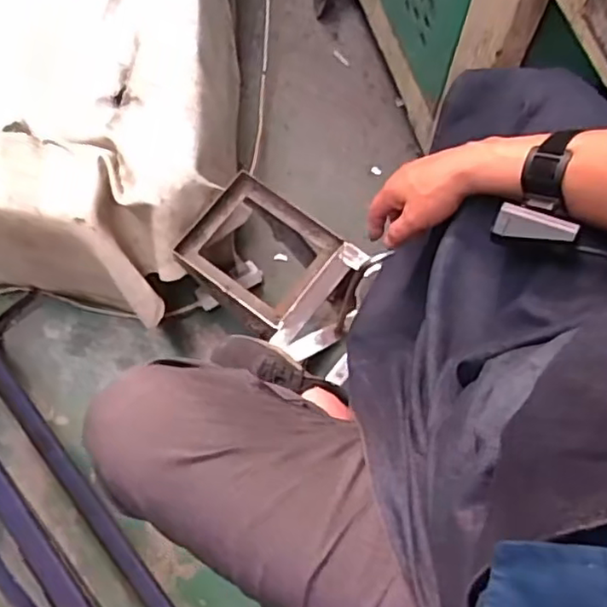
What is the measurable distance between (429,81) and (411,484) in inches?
33.63

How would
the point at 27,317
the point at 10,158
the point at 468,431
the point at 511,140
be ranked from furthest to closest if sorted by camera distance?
the point at 27,317 → the point at 10,158 → the point at 511,140 → the point at 468,431

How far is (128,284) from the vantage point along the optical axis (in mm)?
1059

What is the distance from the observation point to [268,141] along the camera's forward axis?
1383 mm

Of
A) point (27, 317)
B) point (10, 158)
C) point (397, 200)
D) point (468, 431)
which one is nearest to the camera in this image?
point (468, 431)

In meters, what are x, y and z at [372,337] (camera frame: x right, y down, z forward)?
(0.082, 0.040, 0.749)

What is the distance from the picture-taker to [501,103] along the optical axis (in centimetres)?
63.2

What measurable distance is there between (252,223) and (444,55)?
1.582ft

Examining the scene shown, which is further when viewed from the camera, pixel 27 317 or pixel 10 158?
pixel 27 317

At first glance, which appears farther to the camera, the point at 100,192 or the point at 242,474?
the point at 100,192

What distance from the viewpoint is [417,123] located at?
1.266 metres

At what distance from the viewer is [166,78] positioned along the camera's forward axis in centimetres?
103.4

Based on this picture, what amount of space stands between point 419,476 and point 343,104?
113.5 cm

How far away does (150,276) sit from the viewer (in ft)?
3.711

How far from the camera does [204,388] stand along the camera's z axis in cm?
49.8

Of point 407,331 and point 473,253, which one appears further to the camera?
point 407,331

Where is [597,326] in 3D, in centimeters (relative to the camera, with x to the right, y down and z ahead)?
(15.4, 1.2, 33.3)

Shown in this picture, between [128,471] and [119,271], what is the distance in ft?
2.035

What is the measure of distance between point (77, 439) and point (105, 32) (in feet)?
2.383

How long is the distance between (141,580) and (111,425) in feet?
2.265

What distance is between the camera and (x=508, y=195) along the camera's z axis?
562 millimetres

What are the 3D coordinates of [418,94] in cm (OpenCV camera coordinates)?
(21.6, -39.5, 120.1)

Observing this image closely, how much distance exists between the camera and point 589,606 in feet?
0.712
